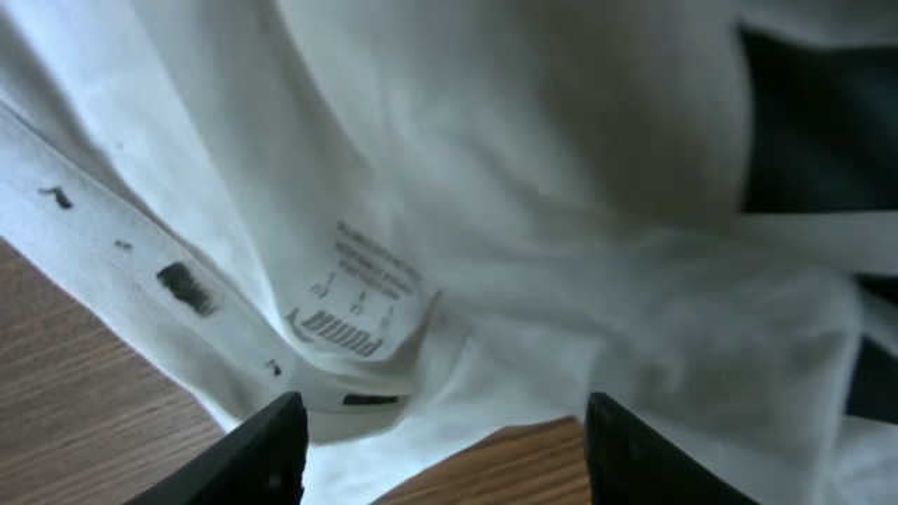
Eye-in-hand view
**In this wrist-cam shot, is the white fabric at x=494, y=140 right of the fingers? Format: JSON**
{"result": true}

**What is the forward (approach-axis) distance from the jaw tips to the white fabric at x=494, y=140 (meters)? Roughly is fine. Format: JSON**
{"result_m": 0.05}

